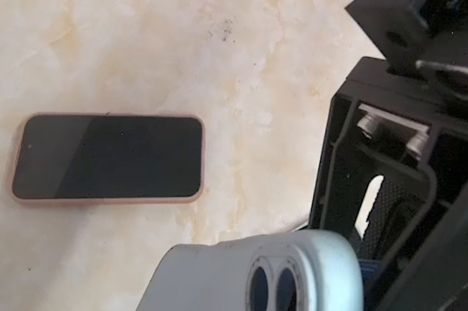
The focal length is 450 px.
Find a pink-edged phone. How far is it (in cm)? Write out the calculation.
Location: (85, 158)
Edge pixels: (14, 158), (203, 158)
Size in pixels = 203 − 14 = 189 px
Real size ≈ 15.0 cm
Depth = focal length × real size ÷ size in pixels = 450 × 15.0 ÷ 189 = 35.7 cm
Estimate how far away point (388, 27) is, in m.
0.106
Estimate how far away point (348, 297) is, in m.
0.095
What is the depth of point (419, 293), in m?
0.093
